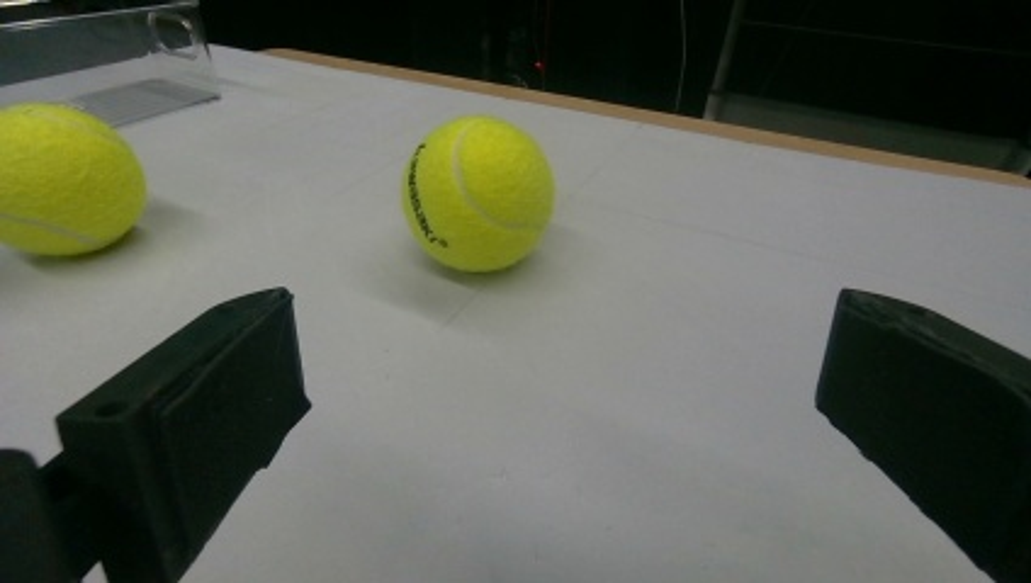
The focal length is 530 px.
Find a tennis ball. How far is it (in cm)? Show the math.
Pixel: (74, 185)
Opposite edges: (72, 110), (72, 253)
Span in pixels = 253 - 110 = 143 px
True span ~ 6.1 cm
Distance from the camera = focal length * true span / span in pixels = 530 * 6.1 / 143 = 22.6 cm
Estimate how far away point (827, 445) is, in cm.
17.2
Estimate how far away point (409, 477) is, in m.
0.157
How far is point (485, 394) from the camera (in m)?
0.185
